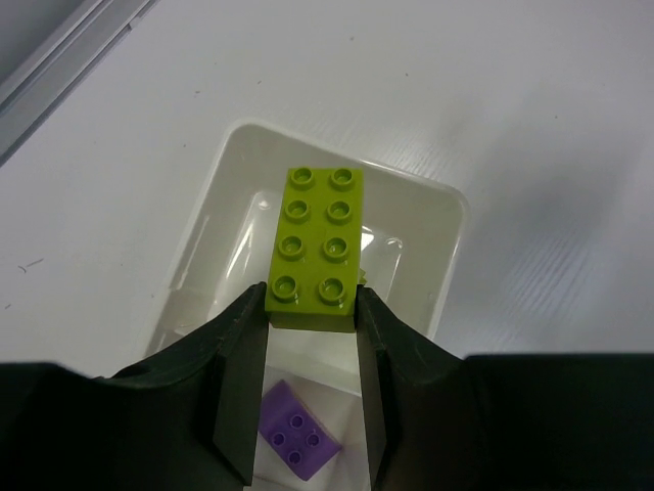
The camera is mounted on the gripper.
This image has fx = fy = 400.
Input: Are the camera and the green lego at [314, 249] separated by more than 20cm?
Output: Nope
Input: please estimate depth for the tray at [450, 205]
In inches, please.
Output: 8.9in
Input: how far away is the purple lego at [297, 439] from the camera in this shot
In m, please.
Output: 0.262m
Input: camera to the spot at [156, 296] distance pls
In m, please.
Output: 0.292m
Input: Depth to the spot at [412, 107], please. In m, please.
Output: 0.324m
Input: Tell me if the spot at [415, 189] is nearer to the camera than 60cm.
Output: Yep
